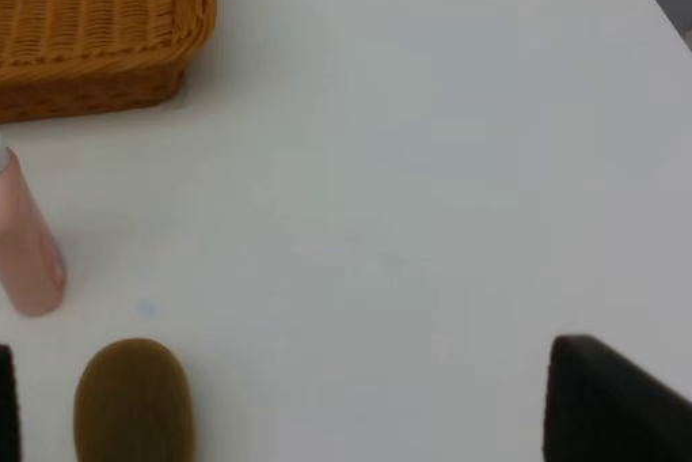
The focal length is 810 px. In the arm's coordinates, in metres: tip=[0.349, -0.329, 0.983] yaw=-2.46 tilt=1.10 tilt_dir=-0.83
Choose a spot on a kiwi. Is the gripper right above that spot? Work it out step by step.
Kiwi: at (133, 415)
Where the gripper would land: below the picture
Error right in the picture ≈ -0.082 m
Error up in the picture ≈ 0.102 m
Picture right, in the arm's axes = (cos(yaw), sin(yaw)) = (cos(-2.46), sin(-2.46)) = (-0.777, -0.630)
Picture up, in the arm's axes = (-sin(yaw), cos(yaw)) = (0.630, -0.777)
Move = error right × picture right + error up × picture up = -0.082 × (-0.777, -0.630) + 0.102 × (0.630, -0.777) = (0.128, -0.028) m
Goal = tip + move = (0.349, -0.329) + (0.128, -0.028) = (0.477, -0.357) m
Distance to move = √(0.128² + (-0.028)²) = 0.131 m
Lined up (within 0.02 m)? 0.131 ≥ 0.02, so no
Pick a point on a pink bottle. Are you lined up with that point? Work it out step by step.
Pink bottle: at (7, 230)
Where the gripper would land: below the picture
Error right in the picture ≈ -0.142 m
Error up in the picture ≈ 0.178 m
Picture right, in the arm's axes = (cos(yaw), sin(yaw)) = (cos(-2.46), sin(-2.46)) = (-0.777, -0.630)
Picture up, in the arm's axes = (-sin(yaw), cos(yaw)) = (0.630, -0.777)
Move = error right × picture right + error up × picture up = -0.142 × (-0.777, -0.630) + 0.178 × (0.630, -0.777) = (0.222, -0.049) m
Goal = tip + move = (0.349, -0.329) + (0.222, -0.049) = (0.571, -0.378) m
Distance to move = √(0.222² + (-0.049)²) = 0.227 m
Lined up (within 0.02 m)? 0.227 ≥ 0.02, so no
